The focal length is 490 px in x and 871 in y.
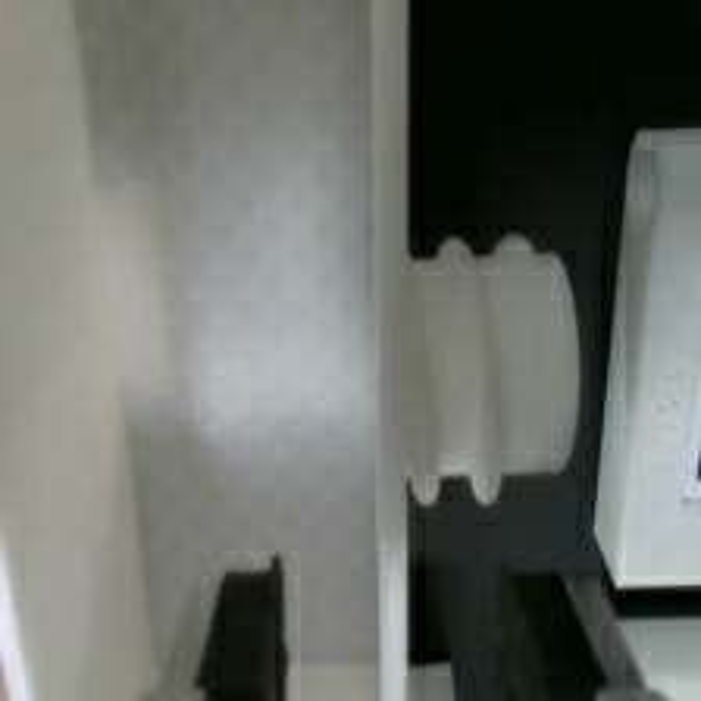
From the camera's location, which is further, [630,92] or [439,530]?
[439,530]

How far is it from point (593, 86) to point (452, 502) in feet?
0.196

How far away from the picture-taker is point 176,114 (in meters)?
0.100

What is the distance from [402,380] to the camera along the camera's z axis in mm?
64

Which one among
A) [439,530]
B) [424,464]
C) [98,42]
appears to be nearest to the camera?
[424,464]

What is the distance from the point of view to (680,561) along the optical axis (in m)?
0.107

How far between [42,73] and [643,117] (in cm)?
11.3

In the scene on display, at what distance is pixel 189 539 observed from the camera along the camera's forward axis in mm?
122

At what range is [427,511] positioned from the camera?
0.121m

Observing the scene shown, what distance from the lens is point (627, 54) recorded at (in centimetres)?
9.8

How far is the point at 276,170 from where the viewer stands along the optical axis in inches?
4.02

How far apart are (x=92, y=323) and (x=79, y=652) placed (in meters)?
0.036

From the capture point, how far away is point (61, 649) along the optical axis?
0.089m

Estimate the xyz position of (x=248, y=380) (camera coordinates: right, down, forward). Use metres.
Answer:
(-0.024, 0.005, 0.112)

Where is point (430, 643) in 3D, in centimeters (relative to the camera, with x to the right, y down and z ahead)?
(1.9, 4.4, 12.9)

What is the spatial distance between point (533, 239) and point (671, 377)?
31mm

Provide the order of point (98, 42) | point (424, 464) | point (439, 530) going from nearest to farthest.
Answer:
point (424, 464) → point (98, 42) → point (439, 530)

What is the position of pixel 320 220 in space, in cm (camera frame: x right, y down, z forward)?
(-0.7, -1.5, 10.5)

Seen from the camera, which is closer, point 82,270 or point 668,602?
point 82,270

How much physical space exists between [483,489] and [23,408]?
7.3cm

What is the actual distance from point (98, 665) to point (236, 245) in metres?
0.056

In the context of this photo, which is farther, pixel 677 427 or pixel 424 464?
pixel 677 427

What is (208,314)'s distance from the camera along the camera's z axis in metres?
0.108
